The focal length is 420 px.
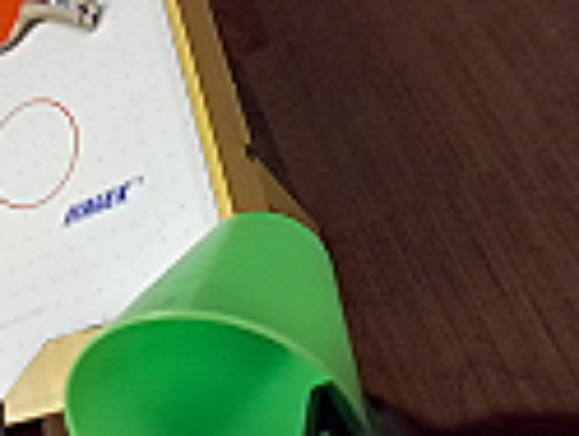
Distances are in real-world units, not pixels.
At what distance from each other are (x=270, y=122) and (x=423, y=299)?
0.635 metres

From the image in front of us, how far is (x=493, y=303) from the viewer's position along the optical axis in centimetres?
97.5

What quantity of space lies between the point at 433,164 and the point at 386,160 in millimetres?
114

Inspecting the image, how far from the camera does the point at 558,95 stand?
100.0 centimetres

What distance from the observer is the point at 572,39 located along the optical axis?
39.77 inches

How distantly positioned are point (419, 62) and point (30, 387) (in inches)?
42.86

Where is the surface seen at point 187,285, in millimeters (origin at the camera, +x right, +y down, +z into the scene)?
(-31, 21, 128)

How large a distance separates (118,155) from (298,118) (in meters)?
0.836

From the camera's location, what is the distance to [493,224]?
998mm

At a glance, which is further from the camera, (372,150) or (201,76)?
(372,150)

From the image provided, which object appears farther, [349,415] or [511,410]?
[511,410]

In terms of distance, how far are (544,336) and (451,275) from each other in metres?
0.225

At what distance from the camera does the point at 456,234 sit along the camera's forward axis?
101.8 cm

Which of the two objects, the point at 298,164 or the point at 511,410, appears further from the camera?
the point at 298,164

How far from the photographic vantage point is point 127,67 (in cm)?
42.4

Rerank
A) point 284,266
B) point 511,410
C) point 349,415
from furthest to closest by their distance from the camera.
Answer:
1. point 511,410
2. point 284,266
3. point 349,415

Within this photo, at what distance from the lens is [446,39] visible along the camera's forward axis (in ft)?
3.591

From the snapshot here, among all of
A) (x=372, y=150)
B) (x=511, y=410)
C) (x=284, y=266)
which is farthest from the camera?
(x=372, y=150)

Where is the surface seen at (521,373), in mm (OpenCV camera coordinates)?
(511, 344, 938)

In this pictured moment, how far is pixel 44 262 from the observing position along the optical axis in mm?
413

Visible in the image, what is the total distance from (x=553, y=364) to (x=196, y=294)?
3.434 ft

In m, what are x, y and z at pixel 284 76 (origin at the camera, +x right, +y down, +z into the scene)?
(-0.014, -0.415, 1.225)

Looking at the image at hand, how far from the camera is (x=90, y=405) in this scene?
13.6cm
